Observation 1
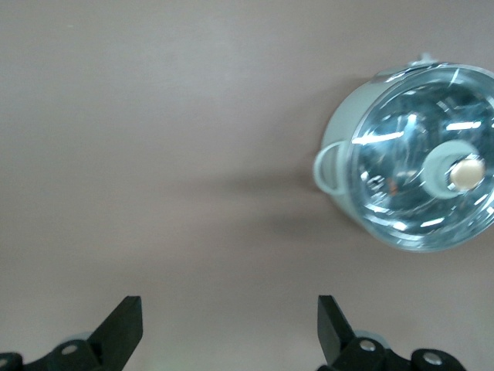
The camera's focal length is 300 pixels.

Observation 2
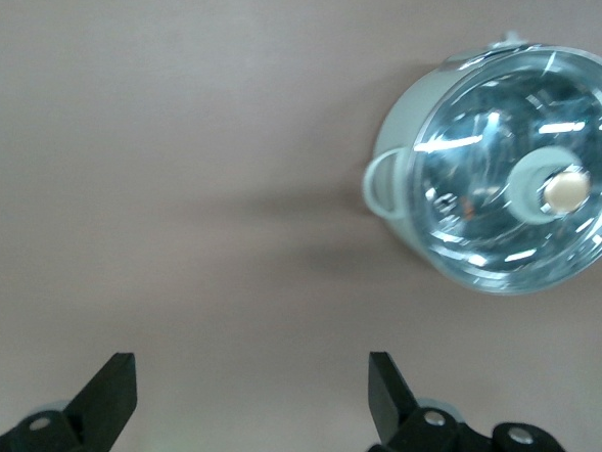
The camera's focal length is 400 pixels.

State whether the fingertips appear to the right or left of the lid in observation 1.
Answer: left
